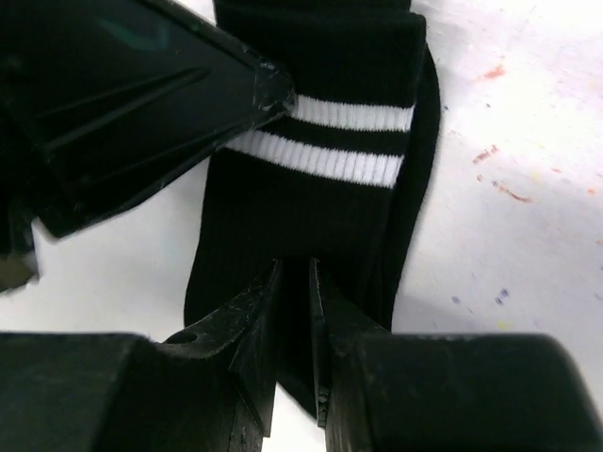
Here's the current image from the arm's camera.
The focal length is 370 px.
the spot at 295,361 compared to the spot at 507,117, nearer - The spot at 507,117
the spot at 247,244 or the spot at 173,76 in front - The spot at 173,76
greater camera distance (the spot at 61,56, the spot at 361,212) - The spot at 361,212
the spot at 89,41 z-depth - 83 millimetres
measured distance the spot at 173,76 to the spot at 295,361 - 121 millimetres
